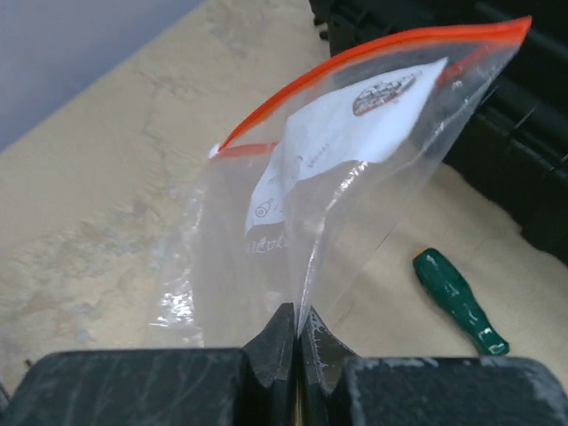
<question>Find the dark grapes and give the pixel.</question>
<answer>The camera can't see the dark grapes from here.</answer>
